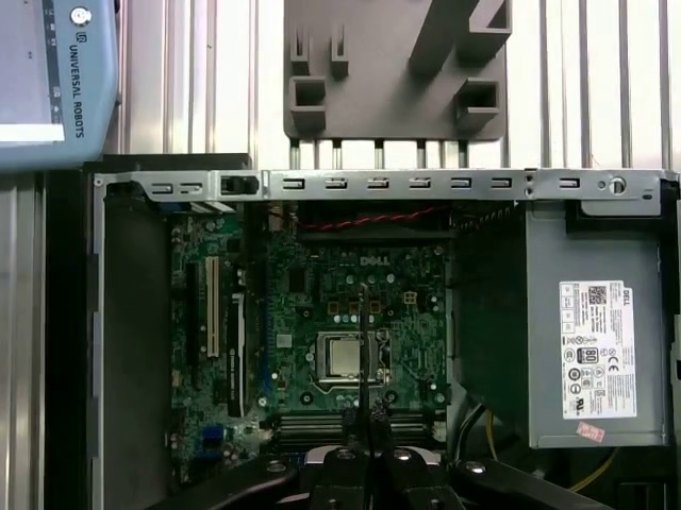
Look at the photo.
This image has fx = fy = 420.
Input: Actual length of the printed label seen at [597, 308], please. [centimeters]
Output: Roughly 7.7 cm.
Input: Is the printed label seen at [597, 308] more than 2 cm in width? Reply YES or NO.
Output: YES.
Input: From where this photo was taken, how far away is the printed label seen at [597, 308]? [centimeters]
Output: Roughly 23.7 cm.
